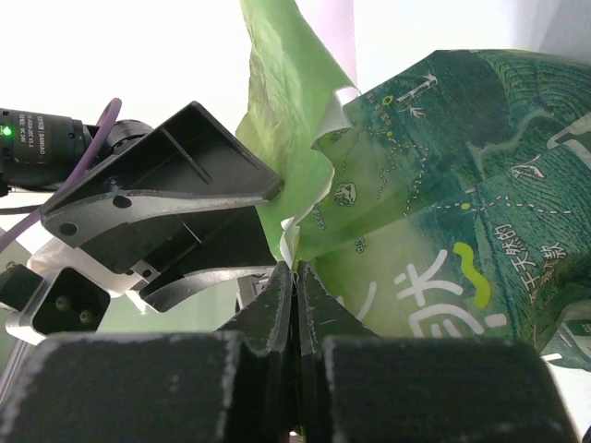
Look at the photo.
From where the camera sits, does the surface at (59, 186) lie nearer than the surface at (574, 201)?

No

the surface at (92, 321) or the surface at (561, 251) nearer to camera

surface at (561, 251)

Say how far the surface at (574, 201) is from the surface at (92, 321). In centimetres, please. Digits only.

24.9

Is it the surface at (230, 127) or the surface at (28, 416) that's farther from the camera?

surface at (230, 127)

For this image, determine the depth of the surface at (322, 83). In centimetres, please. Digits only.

16.6

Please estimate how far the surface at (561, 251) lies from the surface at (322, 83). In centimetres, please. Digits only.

11.6

